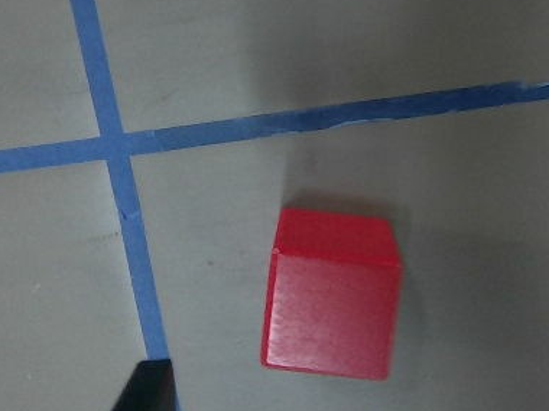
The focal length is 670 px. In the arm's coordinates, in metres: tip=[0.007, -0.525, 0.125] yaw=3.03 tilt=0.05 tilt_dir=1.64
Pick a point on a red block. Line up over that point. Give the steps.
Red block: pixel (335, 264)
Where the gripper would land: (354, 241)
Gap right in the picture: about -0.008 m
Gap up in the picture: about -0.004 m
Picture right, in the arm's axes = (cos(yaw), sin(yaw)) = (cos(3.03), sin(3.03)) = (-0.994, 0.111)
Picture up, in the arm's axes = (-sin(yaw), cos(yaw)) = (-0.111, -0.994)
Move = gap right * picture right + gap up * picture up = -0.008 * (-0.994, 0.111) + (-0.004) * (-0.111, -0.994) = (0.008, 0.003) m
New position = tip + move = (0.007, -0.525) + (0.008, 0.003) = (0.015, -0.522) m
Length of the move = sqrt(0.008^2 + 0.003^2) = 0.009 m
Lined up already (within 0.02 m)? 0.009 < 0.02, so yes
